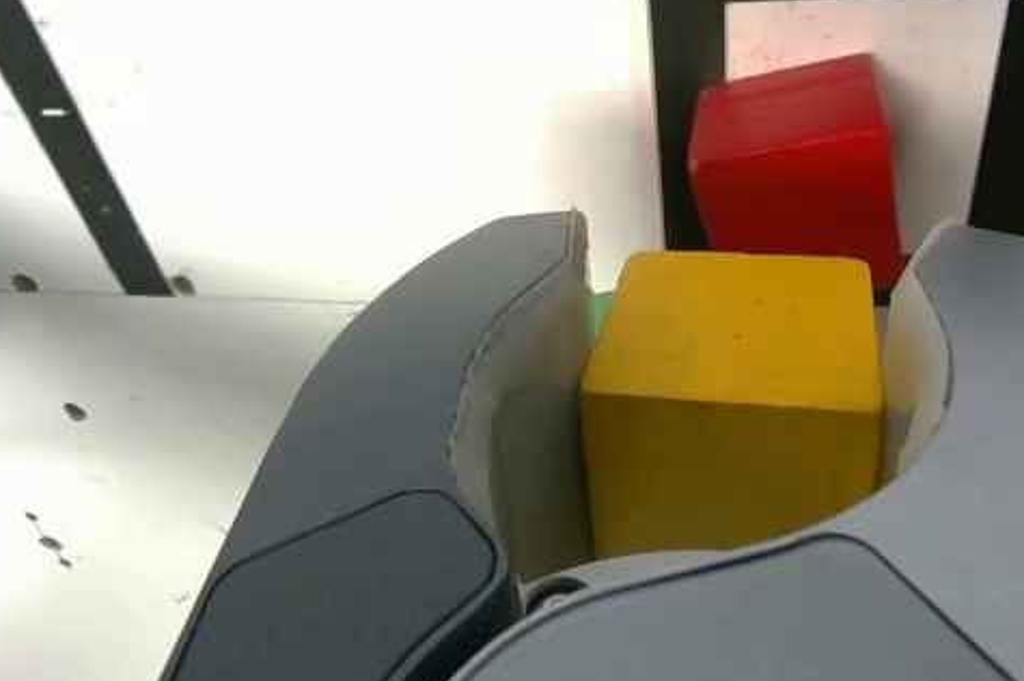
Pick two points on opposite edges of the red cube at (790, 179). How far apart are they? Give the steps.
Physical size ≈ 4.0 cm
Edge pixels: (694, 190), (891, 168)
Size in the image = √((891 − 694)² + (190 − 168)²) = 198 px
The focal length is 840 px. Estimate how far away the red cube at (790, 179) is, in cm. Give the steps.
Depth = focal length × physical size / size in the image = 840 × 4.0 / 198 = 17.0 cm
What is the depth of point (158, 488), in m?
0.362
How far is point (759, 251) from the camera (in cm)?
18.8
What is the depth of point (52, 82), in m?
0.241
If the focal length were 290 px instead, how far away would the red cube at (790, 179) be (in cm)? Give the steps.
Depth = focal length × physical size / size in the image = 290 × 4.0 / 198 = 5.9 cm
